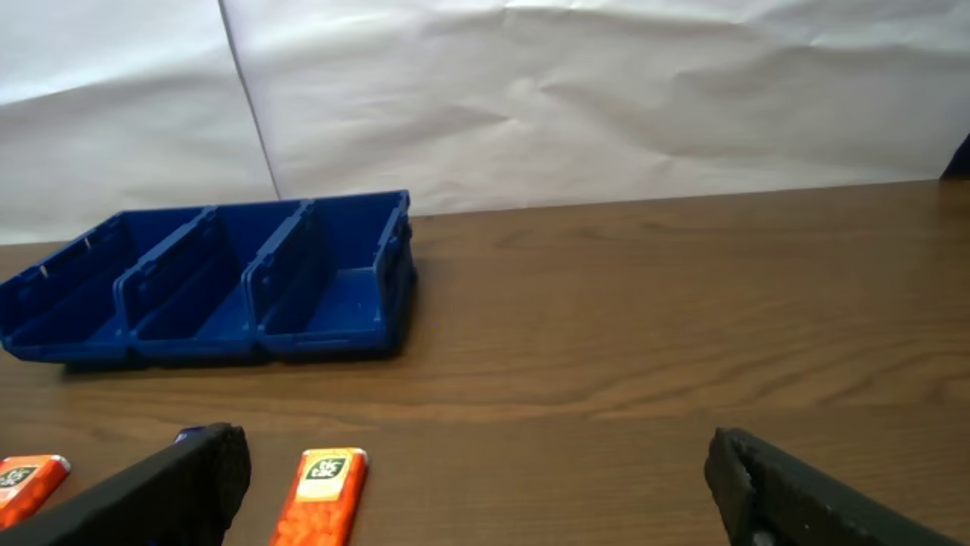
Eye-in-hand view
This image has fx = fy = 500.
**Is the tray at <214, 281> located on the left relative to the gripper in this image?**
yes

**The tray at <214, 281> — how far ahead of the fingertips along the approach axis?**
approximately 33.0 cm

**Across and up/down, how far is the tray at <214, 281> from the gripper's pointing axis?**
left 25.9 cm, down 15.0 cm

